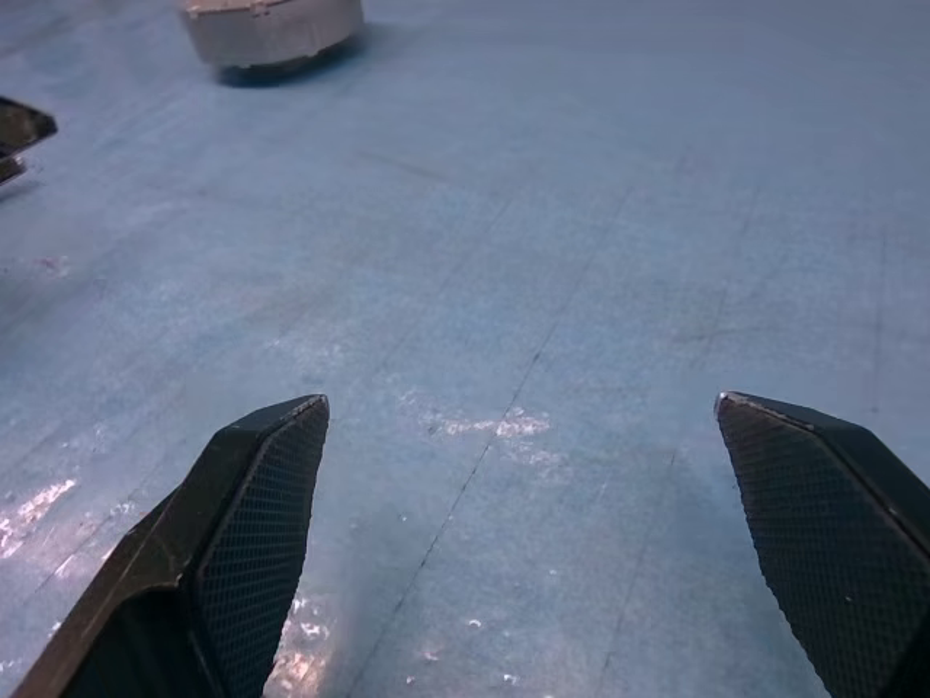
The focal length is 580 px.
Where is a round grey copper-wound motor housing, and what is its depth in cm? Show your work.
Position in the image: (234, 32)
Edge pixels: (189, 34), (352, 34)
Apparent size = 352 − 189 = 163 px
Real size ≈ 8.6 cm
Distance = focal length × real size ÷ apparent size = 580 × 8.6 ÷ 163 = 30.6 cm
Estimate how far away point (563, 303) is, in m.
0.170
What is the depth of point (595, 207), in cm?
20.2
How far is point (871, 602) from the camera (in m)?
0.064
